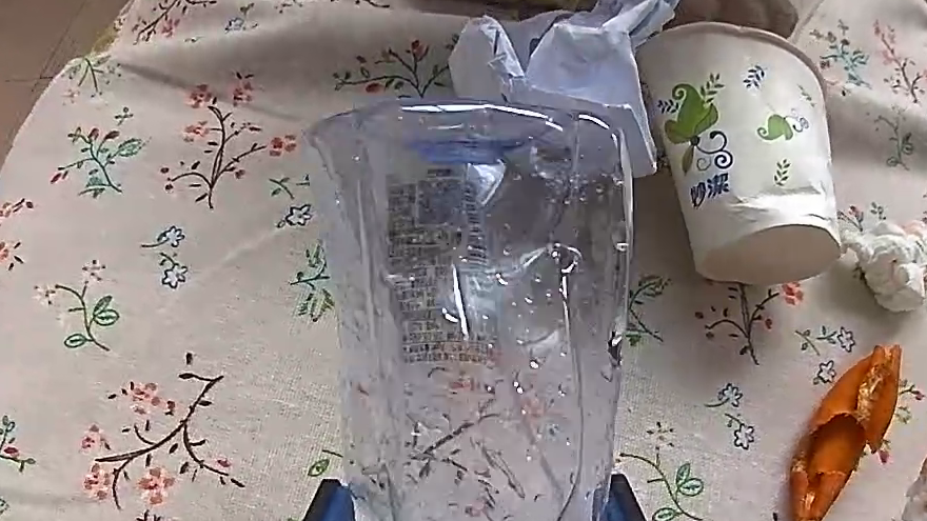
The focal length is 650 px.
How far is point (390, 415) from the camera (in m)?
0.110
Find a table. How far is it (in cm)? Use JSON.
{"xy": [87, 316], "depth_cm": 19.2}
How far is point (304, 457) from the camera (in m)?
0.188
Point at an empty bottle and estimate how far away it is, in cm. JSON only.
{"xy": [477, 379], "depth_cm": 10.9}
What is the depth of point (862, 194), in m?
0.254
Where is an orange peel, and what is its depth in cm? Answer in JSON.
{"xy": [846, 442], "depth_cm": 19.7}
